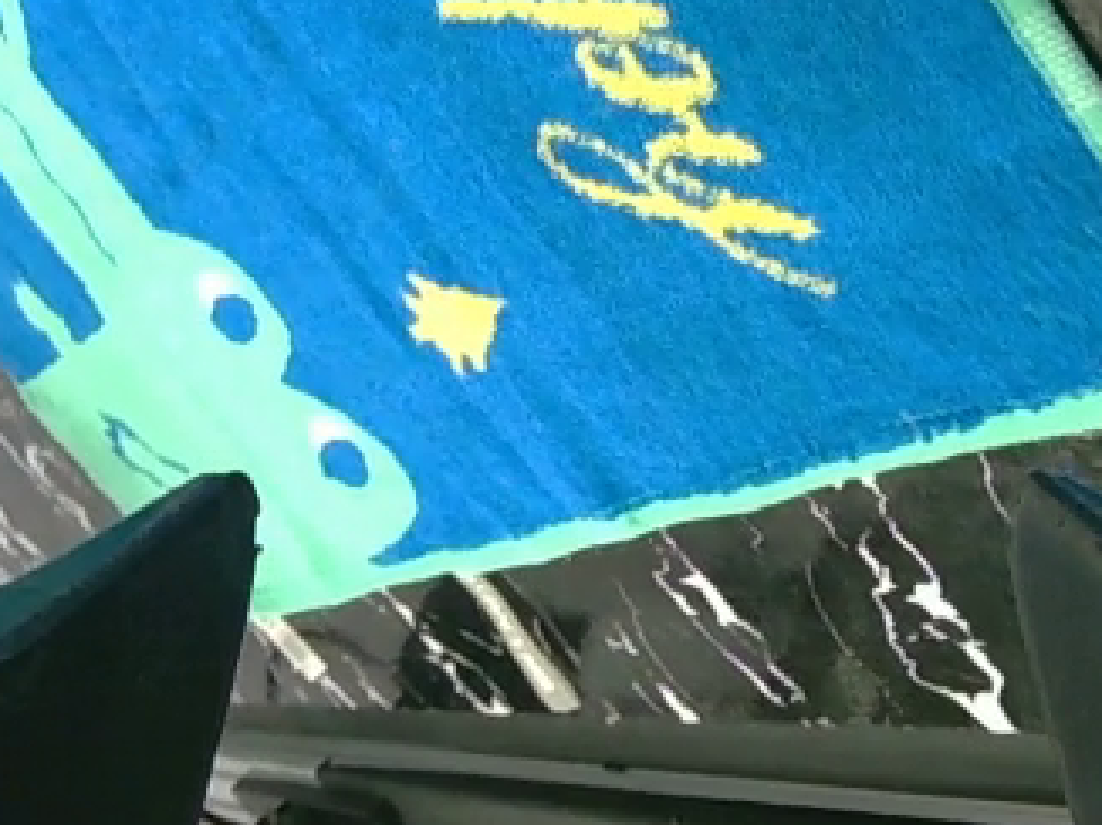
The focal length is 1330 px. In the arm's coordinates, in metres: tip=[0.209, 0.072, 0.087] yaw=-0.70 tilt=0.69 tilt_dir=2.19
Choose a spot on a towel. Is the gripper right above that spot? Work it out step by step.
Towel: at (454, 76)
Spot straight below the gripper: (954, 194)
Offset right in the image ≈ -0.102 m
Offset up in the image ≈ -0.015 m (measured in the arm's xy plane; from this camera angle, the point appears above the landing spot)
Image right, in the arm's axes = (cos(yaw), sin(yaw)) = (cos(-0.70), sin(-0.70)) = (0.765, -0.644)
Image up, in the arm's axes = (-sin(yaw), cos(yaw)) = (0.644, 0.765)
Move = offset right × image right + offset up × image up = -0.102 × (0.765, -0.644) + (-0.015) × (0.644, 0.765) = (-0.088, 0.054) m
New position = tip + move = (0.209, 0.072) + (-0.088, 0.054) = (0.121, 0.126) m
Distance to move = √((-0.088)² + 0.054²) = 0.103 m
Lined up (within 0.02 m)? 0.103 ≥ 0.02, so no
